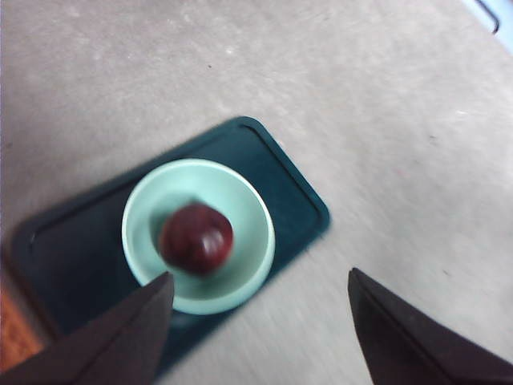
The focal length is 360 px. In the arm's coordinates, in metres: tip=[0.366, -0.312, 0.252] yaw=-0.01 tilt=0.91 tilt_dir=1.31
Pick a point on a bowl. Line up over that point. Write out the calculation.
Bowl: at (250, 233)
Spot straight below the gripper: (185, 351)
Offset right in the image ≈ 0.044 m
Offset up in the image ≈ 0.094 m
Image right, in the arm's axes = (cos(yaw), sin(yaw)) = (cos(-0.01), sin(-0.01)) = (1.000, -0.010)
Image up, in the arm's axes = (-sin(yaw), cos(yaw)) = (0.010, 1.000)
Move = offset right * image right + offset up * image up = 0.044 * (1.000, -0.010) + 0.094 * (0.010, 1.000) = (0.045, 0.094) m
Target = tip + move = (0.366, -0.312) + (0.045, 0.094) = (0.411, -0.218) m
Length of the move = sqrt(0.045^2 + 0.094^2) = 0.104 m
Lined up before the move (within 0.02 m)? 0.104 >= 0.02, so no
